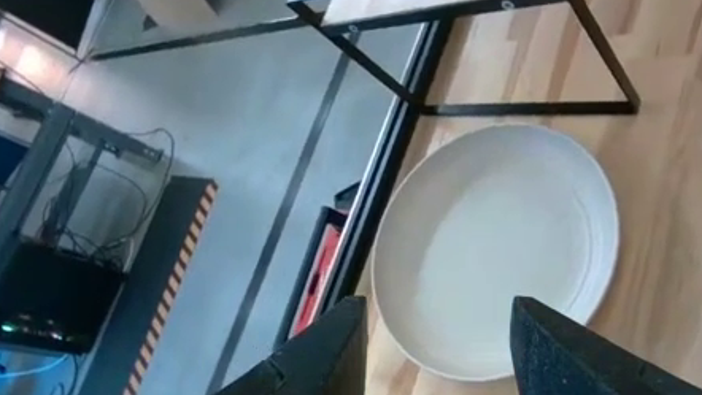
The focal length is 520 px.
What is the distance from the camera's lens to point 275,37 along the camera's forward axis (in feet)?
9.317

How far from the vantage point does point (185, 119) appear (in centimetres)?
317.7

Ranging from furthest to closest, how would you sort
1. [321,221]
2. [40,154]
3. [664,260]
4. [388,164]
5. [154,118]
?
[154,118] → [40,154] → [321,221] → [388,164] → [664,260]

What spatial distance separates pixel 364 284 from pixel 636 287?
23.6cm

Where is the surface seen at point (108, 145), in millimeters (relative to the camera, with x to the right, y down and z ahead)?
(-1390, -296, 3126)

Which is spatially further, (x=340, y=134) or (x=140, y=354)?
(x=140, y=354)

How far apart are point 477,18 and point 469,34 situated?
1.9cm

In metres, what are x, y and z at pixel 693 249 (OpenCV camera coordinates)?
(0.214, 0.032, 0.300)

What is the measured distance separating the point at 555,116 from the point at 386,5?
0.163m

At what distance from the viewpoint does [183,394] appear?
2.141m

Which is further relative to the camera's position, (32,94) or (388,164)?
(32,94)

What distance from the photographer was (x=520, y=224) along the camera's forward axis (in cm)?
38.7

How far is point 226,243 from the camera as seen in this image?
2368mm

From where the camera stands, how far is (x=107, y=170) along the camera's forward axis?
126.75 inches

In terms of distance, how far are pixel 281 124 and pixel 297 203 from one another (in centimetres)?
49.6

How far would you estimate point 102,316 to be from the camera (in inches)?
111.93

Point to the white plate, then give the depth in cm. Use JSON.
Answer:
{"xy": [499, 251], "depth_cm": 39.0}

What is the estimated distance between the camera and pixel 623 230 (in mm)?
335
